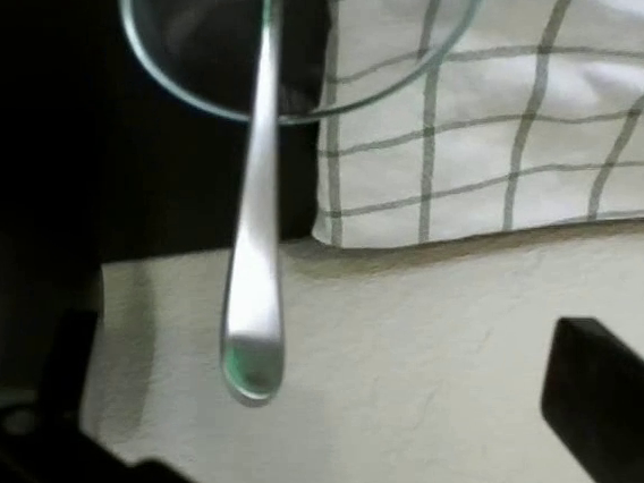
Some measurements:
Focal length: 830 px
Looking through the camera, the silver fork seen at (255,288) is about 7in away.
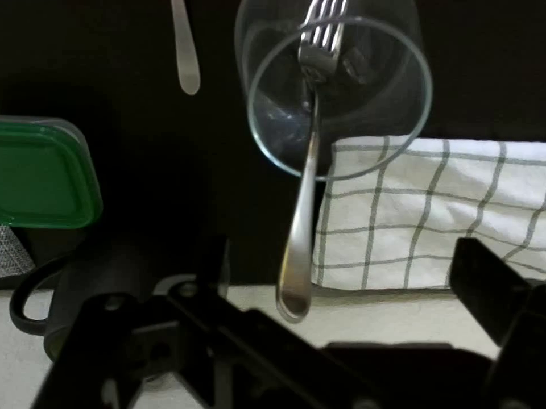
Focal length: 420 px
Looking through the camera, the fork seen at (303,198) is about 7in away.
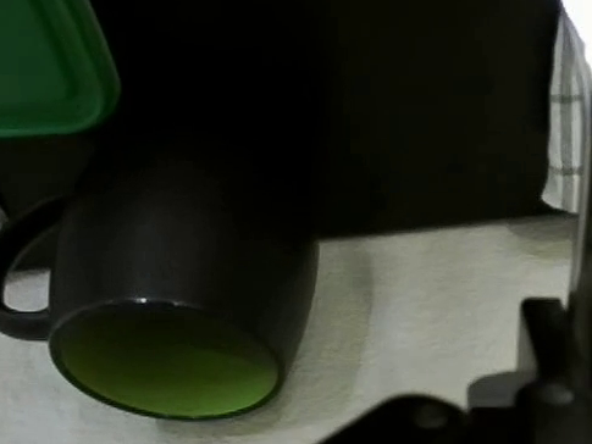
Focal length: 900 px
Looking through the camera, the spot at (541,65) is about 14in away.
